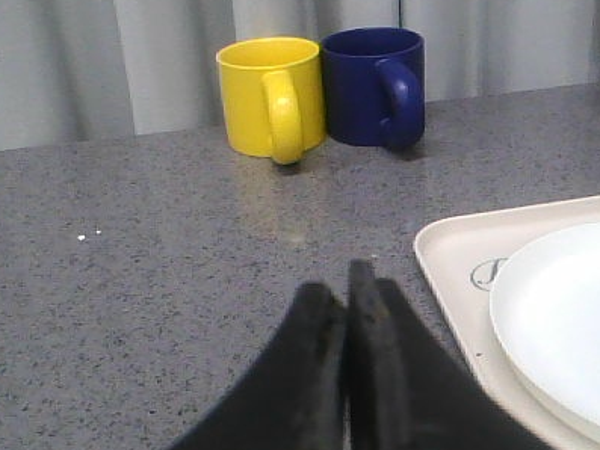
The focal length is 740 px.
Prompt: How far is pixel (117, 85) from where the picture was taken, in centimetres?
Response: About 69.7 cm from the camera.

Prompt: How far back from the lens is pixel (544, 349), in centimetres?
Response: Somewhere near 38.0 cm.

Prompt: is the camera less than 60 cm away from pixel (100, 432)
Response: Yep

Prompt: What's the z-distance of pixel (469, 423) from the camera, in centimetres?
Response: 7.4 cm, roughly.

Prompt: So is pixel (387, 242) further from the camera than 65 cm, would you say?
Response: Nope

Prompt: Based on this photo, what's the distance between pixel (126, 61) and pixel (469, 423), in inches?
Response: Somewhere around 25.0 in.

